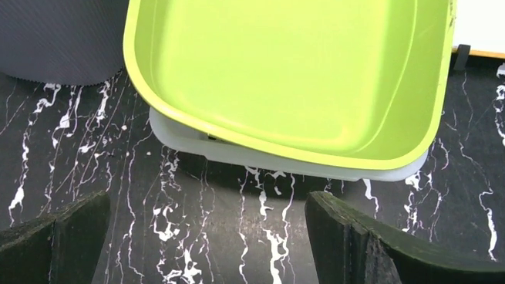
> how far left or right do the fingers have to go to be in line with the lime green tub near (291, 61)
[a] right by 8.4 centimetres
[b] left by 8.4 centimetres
a
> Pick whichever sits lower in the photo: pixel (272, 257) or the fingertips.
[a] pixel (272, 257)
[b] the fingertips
a
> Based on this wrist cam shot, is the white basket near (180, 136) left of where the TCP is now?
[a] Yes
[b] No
a
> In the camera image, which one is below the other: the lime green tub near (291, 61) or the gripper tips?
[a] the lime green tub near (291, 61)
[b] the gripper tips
b
